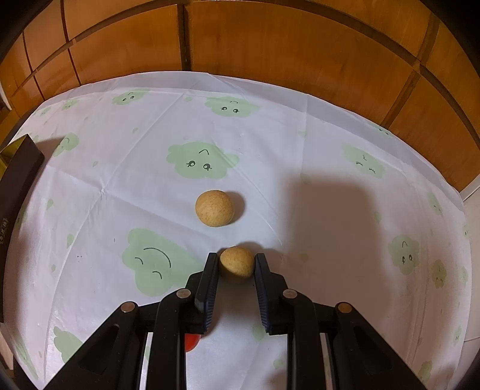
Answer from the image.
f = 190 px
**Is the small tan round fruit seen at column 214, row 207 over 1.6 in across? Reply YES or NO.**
NO

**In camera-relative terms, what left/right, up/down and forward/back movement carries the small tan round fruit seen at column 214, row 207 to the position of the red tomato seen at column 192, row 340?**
Left 0.4 in, down 3.0 in, back 1.5 in

